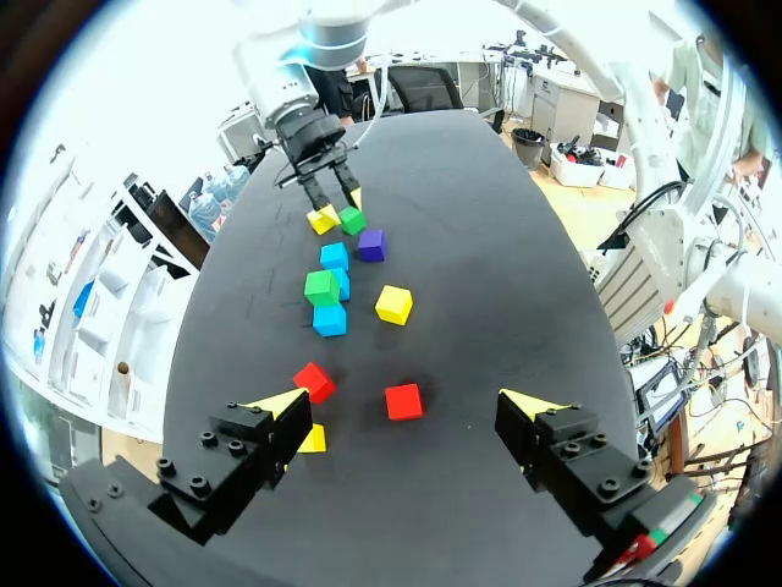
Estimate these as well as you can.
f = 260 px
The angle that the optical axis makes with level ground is 57°.
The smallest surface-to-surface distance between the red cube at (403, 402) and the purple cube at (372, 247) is 174 millimeters.
